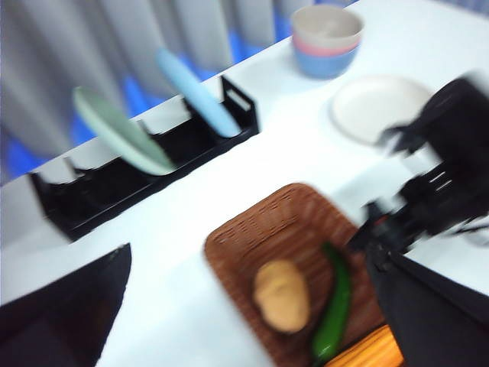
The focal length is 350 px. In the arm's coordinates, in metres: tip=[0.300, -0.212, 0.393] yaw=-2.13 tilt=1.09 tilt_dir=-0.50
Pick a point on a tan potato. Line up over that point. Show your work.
Tan potato: at (281, 297)
Spot straight below the gripper: below the image
Offset right in the image ≈ 0.001 m
Offset up in the image ≈ 0.109 m
Image right, in the arm's axes = (cos(yaw), sin(yaw)) = (cos(-2.13), sin(-2.13)) = (-0.531, -0.848)
Image up, in the arm's axes = (-sin(yaw), cos(yaw)) = (0.848, -0.531)
Move = offset right · image right + offset up · image up = 0.001 · (-0.531, -0.848) + 0.109 · (0.848, -0.531) = (0.092, -0.059) m
New position = tip + move = (0.300, -0.212) + (0.092, -0.059) = (0.392, -0.271) m
Length of the move = √(0.092² + (-0.059)²) = 0.109 m
Lined up already (within 0.02 m)? 0.109 ≥ 0.02, so no
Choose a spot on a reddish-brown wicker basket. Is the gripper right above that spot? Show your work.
Reddish-brown wicker basket: at (267, 230)
Spot straight below the gripper: below the image
Offset right in the image ≈ -0.016 m
Offset up in the image ≈ 0.237 m
Image right, in the arm's axes = (cos(yaw), sin(yaw)) = (cos(-2.13), sin(-2.13)) = (-0.531, -0.848)
Image up, in the arm's axes = (-sin(yaw), cos(yaw)) = (0.848, -0.531)
Move = offset right · image right + offset up · image up = -0.016 · (-0.531, -0.848) + 0.237 · (0.848, -0.531) = (0.209, -0.112) m
New position = tip + move = (0.300, -0.212) + (0.209, -0.112) = (0.509, -0.324) m
Length of the move = √(0.209² + (-0.112)²) = 0.237 m
Lined up (within 0.02 m)? 0.237 ≥ 0.02, so no
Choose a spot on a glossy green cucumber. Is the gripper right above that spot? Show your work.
Glossy green cucumber: at (335, 303)
Spot straight below the gripper: below the image
Offset right in the image ≈ 0.068 m
Offset up in the image ≈ 0.114 m
Image right, in the arm's axes = (cos(yaw), sin(yaw)) = (cos(-2.13), sin(-2.13)) = (-0.531, -0.848)
Image up, in the arm's axes = (-sin(yaw), cos(yaw)) = (0.848, -0.531)
Move = offset right · image right + offset up · image up = 0.068 · (-0.531, -0.848) + 0.114 · (0.848, -0.531) = (0.061, -0.118) m
New position = tip + move = (0.300, -0.212) + (0.061, -0.118) = (0.361, -0.330) m
Length of the move = √(0.061² + (-0.118)²) = 0.133 m
Lined up (within 0.02 m)? 0.133 ≥ 0.02, so no
